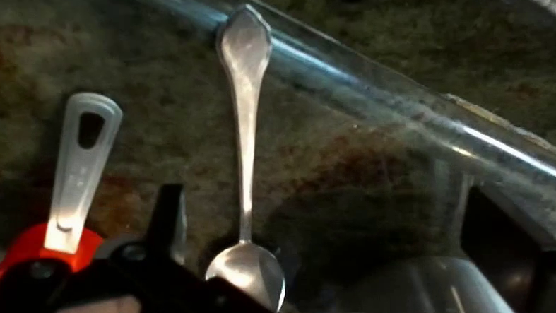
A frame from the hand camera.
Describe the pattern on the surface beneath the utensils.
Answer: mottled, dark speckled stone look
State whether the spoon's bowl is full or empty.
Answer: empty
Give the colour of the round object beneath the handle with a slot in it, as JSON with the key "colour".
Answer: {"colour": "red"}
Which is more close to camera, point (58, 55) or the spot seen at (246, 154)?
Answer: point (58, 55)
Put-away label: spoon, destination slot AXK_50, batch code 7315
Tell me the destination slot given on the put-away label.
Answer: The destination slot is AXK_50.
